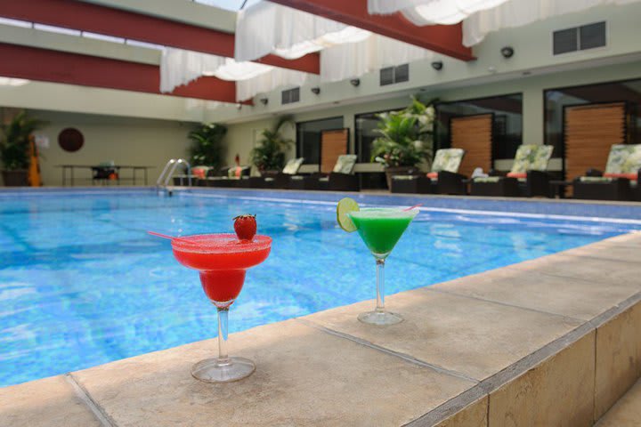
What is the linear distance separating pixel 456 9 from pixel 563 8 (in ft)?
5.04

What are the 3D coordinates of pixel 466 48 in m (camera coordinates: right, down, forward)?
(2.96, -3.34, 9.95)

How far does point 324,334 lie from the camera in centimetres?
120

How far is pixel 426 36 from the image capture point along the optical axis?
8656mm

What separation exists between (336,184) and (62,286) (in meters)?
8.99

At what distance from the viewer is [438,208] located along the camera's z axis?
8.27m

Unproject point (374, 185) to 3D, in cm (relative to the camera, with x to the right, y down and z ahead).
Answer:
(159, -83, 1449)

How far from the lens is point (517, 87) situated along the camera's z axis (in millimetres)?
10688

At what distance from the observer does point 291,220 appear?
737 cm

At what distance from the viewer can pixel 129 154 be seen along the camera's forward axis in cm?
1931

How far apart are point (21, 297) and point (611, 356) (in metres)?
3.08

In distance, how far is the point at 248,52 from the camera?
344 inches

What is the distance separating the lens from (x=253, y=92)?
1295 centimetres

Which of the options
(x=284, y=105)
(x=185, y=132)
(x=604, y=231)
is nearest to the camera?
(x=604, y=231)

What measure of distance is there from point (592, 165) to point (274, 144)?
9530 millimetres

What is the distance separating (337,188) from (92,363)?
32.9 ft

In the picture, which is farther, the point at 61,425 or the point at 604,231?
the point at 604,231

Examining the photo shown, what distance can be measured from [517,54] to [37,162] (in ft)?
50.9

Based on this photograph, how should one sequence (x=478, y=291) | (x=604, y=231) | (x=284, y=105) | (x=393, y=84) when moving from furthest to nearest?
(x=284, y=105) → (x=393, y=84) → (x=604, y=231) → (x=478, y=291)

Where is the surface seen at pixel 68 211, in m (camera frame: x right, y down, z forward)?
(-4.42, -0.04, 8.62)

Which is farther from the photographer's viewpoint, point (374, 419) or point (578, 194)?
point (578, 194)

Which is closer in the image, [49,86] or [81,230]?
[81,230]

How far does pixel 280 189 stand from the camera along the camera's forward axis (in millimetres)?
13258
